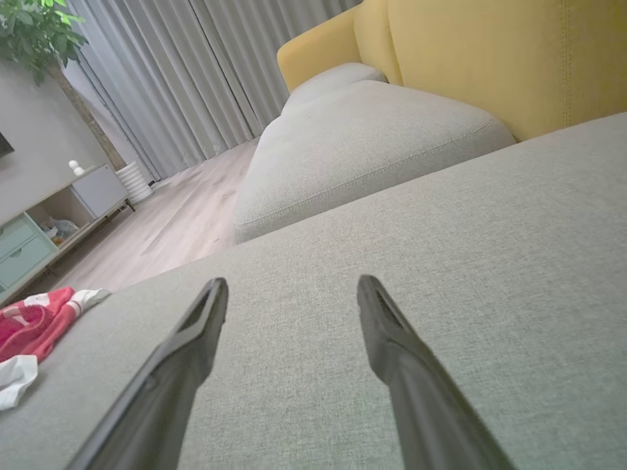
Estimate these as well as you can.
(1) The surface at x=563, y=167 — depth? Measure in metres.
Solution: About 0.321 metres
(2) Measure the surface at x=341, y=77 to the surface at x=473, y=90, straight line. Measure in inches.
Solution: About 51.2 inches
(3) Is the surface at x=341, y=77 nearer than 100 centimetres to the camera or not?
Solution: No
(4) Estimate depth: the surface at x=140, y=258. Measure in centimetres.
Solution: About 176.3 centimetres
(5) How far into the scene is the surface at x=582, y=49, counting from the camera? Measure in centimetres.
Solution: About 46.7 centimetres
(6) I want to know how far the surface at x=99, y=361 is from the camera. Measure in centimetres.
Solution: About 31.2 centimetres
